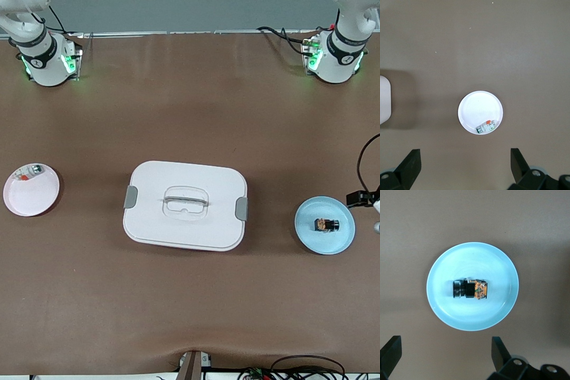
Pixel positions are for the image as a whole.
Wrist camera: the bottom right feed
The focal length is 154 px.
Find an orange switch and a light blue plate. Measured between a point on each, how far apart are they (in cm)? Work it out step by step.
Orange switch: at (471, 289), depth ≈ 29.6 cm
Light blue plate: at (447, 269), depth ≈ 31.2 cm
Difference in the image plane ≈ 6.2 cm
Depth difference = 31.2 - 29.6 = 1.6 cm
Total distance = sqrt(difference in the image plane^2 + depth difference^2) = sqrt(6.2^2 + 1.6^2) = 6.4 cm
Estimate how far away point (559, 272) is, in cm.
32.2
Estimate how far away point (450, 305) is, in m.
0.33
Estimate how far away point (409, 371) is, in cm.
38.4
